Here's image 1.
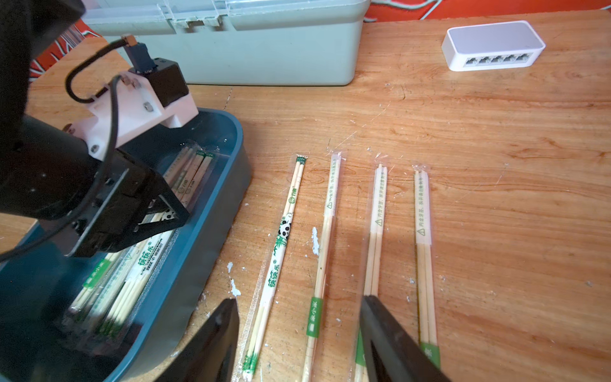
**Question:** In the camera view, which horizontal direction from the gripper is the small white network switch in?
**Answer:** Right.

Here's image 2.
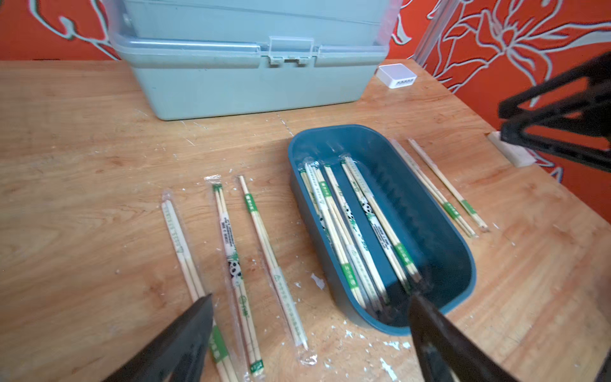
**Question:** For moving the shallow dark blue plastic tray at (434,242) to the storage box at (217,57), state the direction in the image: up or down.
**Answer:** Up.

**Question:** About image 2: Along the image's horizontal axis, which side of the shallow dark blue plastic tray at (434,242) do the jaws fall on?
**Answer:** Left.

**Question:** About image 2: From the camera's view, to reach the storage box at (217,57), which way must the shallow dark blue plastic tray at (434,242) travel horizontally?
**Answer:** Left.

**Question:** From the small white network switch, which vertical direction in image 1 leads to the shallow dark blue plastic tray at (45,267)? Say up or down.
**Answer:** Down.

